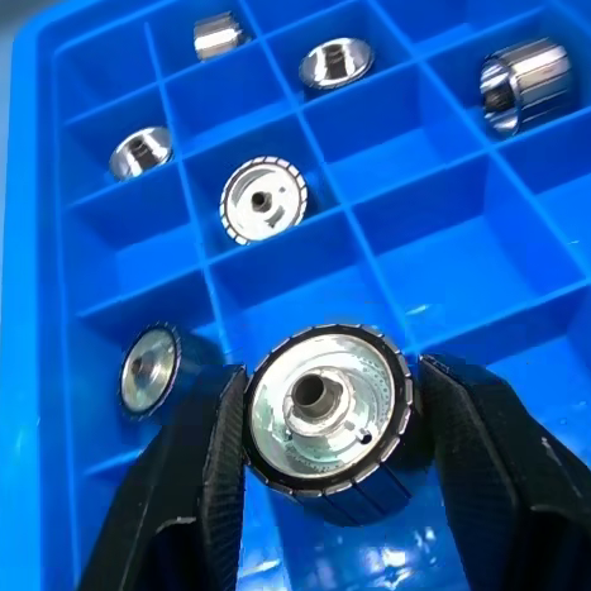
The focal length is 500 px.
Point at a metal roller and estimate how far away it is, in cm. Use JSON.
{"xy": [332, 414], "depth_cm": 10.1}
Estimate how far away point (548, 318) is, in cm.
14.0
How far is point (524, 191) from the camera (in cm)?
14.8
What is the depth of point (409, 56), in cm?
18.6
